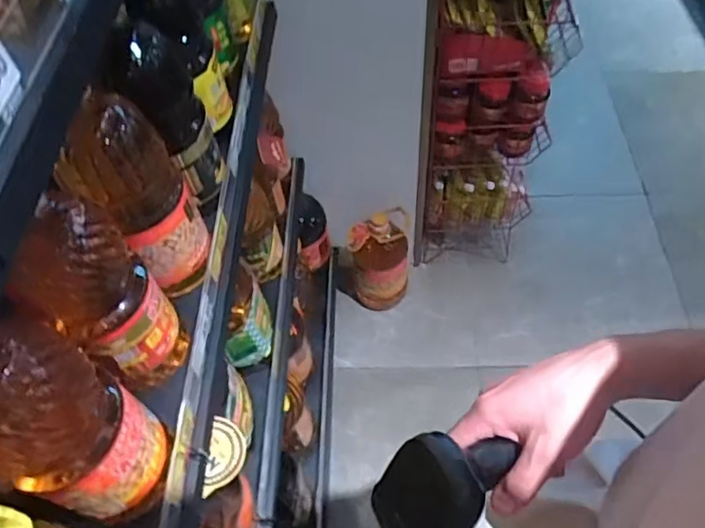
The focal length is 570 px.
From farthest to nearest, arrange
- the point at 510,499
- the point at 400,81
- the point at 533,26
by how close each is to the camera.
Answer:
the point at 400,81
the point at 533,26
the point at 510,499

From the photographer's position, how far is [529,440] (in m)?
0.38

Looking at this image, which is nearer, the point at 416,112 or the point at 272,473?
the point at 272,473

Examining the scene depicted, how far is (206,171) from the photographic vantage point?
0.70m

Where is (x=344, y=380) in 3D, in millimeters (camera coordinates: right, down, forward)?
(-20, 311, 1522)

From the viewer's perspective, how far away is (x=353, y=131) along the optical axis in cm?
135.0

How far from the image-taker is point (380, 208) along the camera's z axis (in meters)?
1.52

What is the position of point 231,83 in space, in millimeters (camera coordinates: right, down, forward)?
(-190, -285, 901)

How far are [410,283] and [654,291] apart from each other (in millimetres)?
747

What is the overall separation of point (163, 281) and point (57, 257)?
201mm

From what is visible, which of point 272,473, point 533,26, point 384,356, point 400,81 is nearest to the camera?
point 272,473

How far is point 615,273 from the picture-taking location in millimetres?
1736

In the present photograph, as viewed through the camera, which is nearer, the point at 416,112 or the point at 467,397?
the point at 416,112

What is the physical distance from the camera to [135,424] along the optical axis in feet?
1.60

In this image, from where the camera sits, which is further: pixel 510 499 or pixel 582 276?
pixel 582 276

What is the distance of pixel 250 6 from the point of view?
2.992 ft

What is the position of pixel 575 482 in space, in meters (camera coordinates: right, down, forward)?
(0.181, 0.177, 0.463)

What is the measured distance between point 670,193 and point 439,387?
0.95 m

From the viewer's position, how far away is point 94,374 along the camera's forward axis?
447 millimetres

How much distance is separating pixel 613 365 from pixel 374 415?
1.18m

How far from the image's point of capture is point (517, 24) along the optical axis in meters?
1.05

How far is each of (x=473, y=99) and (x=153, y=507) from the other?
1024 mm

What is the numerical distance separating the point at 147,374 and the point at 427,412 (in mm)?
1033
